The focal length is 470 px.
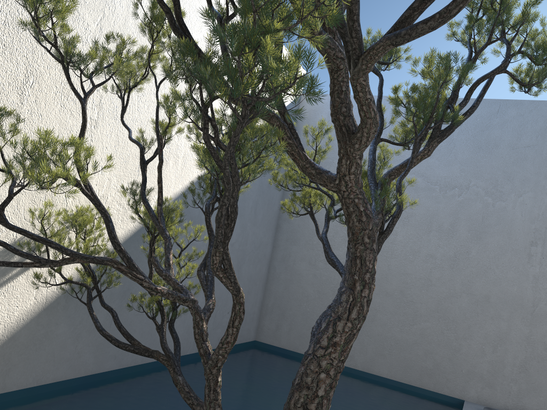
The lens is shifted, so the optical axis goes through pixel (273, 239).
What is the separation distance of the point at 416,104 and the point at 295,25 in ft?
3.46

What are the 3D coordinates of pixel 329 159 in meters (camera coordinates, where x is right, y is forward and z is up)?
(0.59, 4.99, 0.84)

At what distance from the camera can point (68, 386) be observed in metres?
2.88

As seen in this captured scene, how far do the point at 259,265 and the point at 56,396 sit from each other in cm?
257

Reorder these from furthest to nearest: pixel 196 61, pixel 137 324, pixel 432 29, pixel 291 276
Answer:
pixel 291 276 > pixel 137 324 > pixel 196 61 > pixel 432 29

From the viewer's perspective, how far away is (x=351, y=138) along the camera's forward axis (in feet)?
5.64

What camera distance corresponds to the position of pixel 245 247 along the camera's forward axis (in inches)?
182

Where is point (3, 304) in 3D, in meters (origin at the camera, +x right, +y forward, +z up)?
(-1.38, 2.41, -0.33)

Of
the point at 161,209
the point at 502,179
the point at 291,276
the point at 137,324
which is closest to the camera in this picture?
the point at 161,209

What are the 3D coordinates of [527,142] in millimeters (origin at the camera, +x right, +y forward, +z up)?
(2264, 4212, 860)

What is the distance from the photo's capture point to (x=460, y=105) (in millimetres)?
2110

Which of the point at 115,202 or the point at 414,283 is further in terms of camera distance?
the point at 414,283

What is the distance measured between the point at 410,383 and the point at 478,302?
975 mm

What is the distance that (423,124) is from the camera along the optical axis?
2.12 m

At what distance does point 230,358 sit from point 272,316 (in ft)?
2.88

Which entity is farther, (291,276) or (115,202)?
(291,276)

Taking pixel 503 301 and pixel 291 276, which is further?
pixel 291 276

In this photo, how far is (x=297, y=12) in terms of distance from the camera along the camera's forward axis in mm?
1128

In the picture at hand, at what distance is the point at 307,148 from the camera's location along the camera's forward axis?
510cm

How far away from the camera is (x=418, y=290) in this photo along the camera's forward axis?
4.48 m

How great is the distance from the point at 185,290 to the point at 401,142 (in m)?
1.28

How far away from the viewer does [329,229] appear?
4.91 metres

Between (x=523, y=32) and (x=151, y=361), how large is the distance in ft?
10.2
